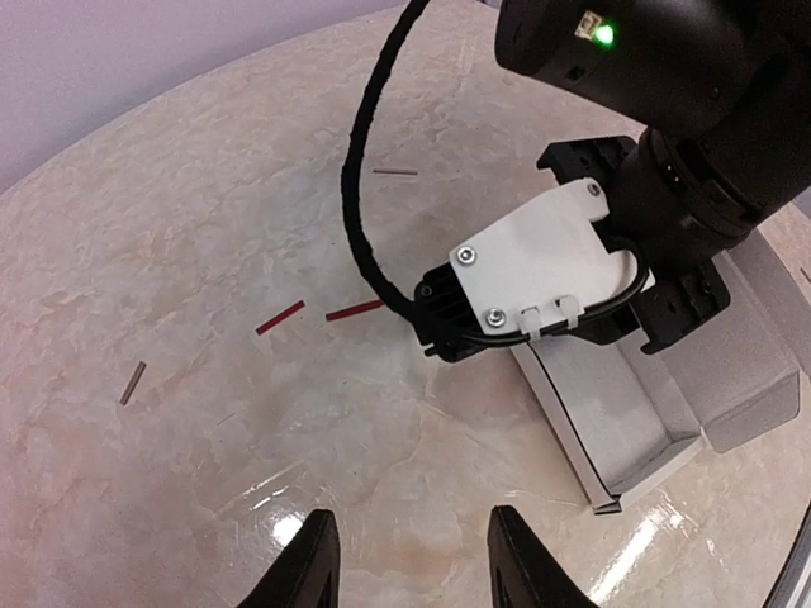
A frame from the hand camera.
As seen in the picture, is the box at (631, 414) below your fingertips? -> No.
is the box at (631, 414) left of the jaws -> no
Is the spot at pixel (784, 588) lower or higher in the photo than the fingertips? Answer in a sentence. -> The spot at pixel (784, 588) is lower in the photo.
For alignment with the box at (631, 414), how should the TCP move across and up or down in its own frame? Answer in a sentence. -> Move the gripper 14.0 cm right and 8.5 cm down.
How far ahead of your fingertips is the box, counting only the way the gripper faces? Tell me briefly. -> Close to 13.2 cm.
